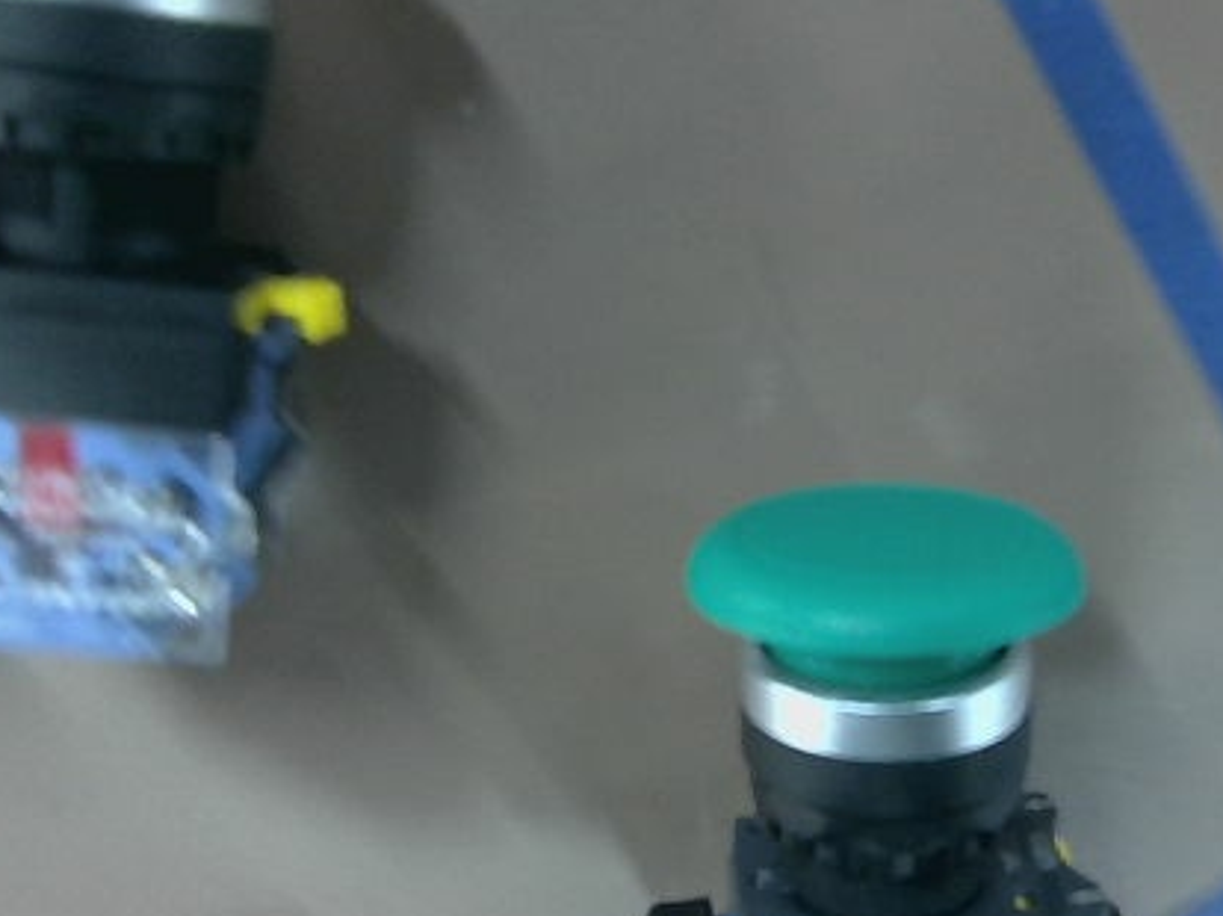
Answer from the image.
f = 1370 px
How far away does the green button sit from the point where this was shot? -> I'd estimate 130 mm.
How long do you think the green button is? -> Probably 39 mm.
